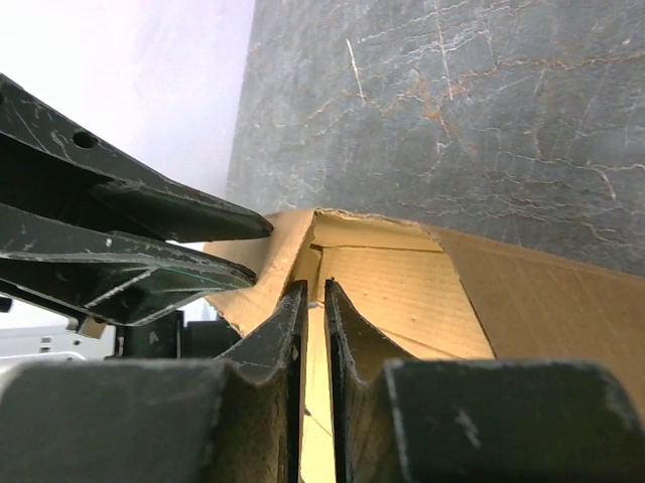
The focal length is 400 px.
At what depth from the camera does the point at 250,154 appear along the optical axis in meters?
0.545

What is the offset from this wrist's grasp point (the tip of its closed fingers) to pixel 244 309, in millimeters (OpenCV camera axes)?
(-27, 8, 1)

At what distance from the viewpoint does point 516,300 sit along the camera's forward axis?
112 mm

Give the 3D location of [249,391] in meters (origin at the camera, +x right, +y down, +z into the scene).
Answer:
(-0.008, 0.016, 0.042)

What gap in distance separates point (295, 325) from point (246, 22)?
0.649 meters

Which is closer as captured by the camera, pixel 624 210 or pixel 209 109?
pixel 624 210

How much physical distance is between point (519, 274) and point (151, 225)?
151 mm

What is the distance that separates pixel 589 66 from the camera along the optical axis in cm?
13.9

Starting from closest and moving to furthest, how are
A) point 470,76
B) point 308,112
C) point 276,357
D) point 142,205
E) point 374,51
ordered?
point 276,357 < point 142,205 < point 470,76 < point 374,51 < point 308,112

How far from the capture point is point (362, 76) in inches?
11.10

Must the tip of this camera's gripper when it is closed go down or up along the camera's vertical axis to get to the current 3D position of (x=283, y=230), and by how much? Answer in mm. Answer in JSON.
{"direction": "up", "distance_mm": 23}

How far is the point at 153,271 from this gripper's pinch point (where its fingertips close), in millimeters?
64

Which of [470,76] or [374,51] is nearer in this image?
[470,76]

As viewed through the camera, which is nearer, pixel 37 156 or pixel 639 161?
pixel 639 161

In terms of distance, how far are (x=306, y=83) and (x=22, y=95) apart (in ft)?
0.868

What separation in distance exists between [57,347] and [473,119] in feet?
1.472

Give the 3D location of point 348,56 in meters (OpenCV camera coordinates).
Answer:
(0.021, -0.143, 0.303)

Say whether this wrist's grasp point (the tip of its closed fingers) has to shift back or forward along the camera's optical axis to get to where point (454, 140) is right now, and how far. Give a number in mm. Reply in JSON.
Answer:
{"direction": "forward", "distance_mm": 47}

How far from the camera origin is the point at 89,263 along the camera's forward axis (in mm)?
170

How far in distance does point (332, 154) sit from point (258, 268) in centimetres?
18.4

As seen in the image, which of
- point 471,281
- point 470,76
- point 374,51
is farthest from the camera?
point 374,51

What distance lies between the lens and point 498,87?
17.4 centimetres

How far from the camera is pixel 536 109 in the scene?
0.513ft

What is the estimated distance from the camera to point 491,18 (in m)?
0.180

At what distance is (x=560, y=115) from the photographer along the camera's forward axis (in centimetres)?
14.7

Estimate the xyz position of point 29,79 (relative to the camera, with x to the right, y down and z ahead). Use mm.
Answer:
(-422, -236, 566)
